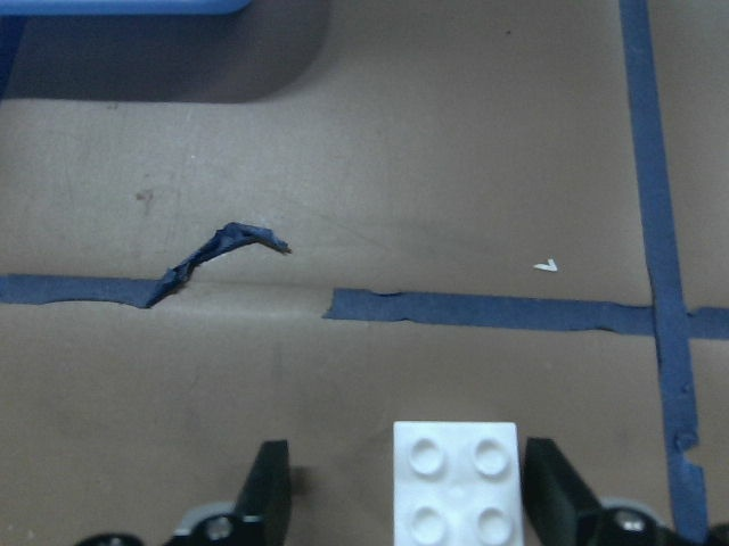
Find the distance between the surface at (414, 262) and the camera. Answer in centimetres. Round it. Leave out the unit. 17
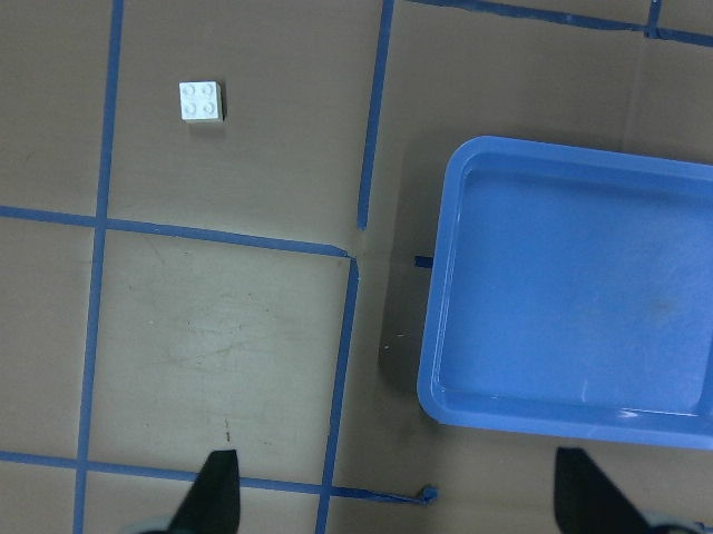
Find the distance between the surface at (558, 372) and the camera. Answer in centimetres. Round it. Leave out the unit. 51
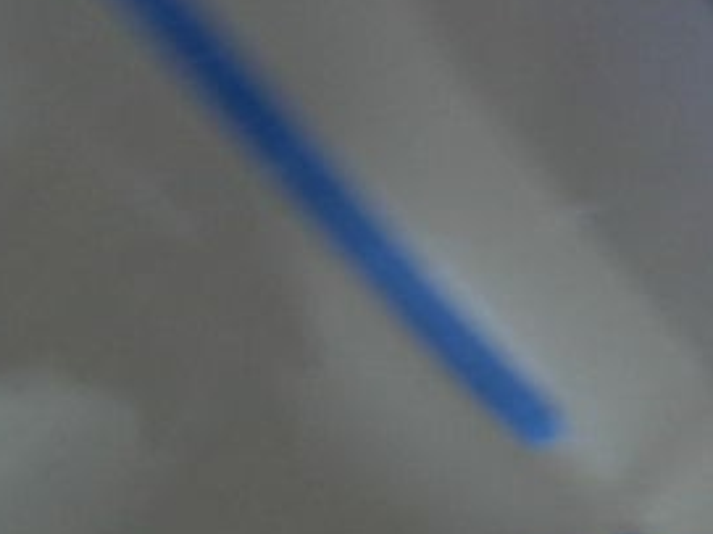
Find the distance between the surface at (282, 322) and the camera. Answer in centimetres. Round it. Leave out the unit. 24
